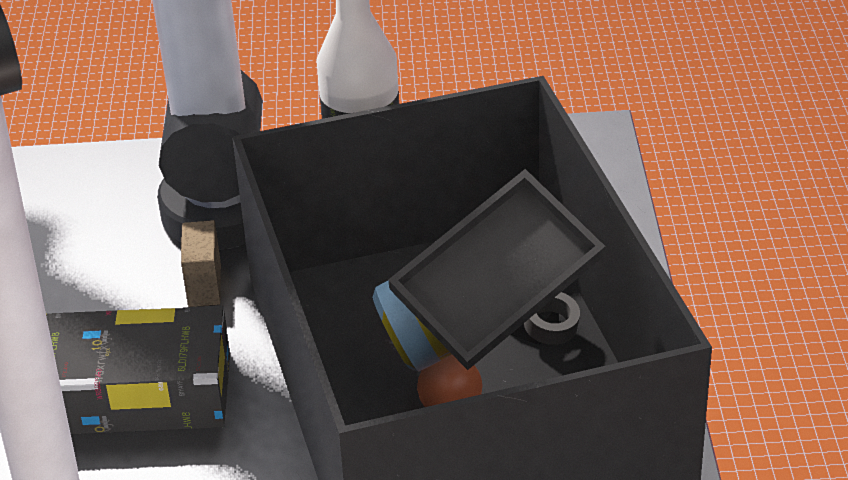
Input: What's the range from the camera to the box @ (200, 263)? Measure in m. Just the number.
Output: 1.7
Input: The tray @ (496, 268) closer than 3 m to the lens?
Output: yes
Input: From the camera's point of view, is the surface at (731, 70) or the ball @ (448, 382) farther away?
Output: surface at (731, 70)
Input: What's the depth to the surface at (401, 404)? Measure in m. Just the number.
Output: 1.6
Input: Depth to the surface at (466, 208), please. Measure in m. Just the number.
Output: 1.8
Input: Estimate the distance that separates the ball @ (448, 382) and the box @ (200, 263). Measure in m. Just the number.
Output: 0.3
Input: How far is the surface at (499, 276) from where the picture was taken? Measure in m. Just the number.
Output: 1.5
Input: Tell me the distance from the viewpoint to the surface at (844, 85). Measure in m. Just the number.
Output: 3.5
